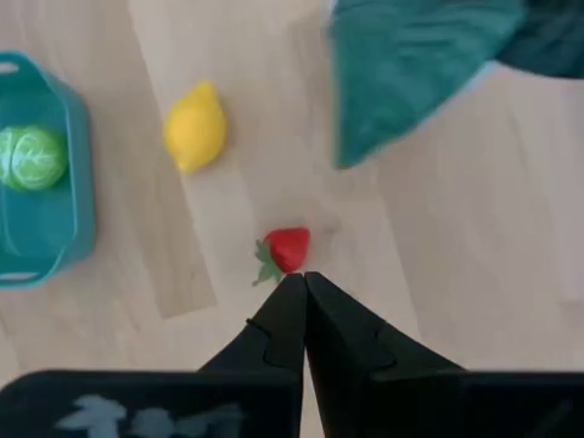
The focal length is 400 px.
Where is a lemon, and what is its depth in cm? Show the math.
Position in the image: (195, 123)
Edge pixels: (181, 99), (211, 160)
Size in pixels = √((211 - 181)² + (160 - 99)²) = 68 px
Physical size ≈ 4.5 cm
Depth = focal length × physical size / size in pixels = 400 × 4.5 / 68 = 26.5 cm
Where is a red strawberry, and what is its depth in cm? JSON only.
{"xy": [281, 250], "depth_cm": 26.4}
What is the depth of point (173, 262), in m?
0.307
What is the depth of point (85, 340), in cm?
32.3
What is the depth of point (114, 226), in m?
0.312
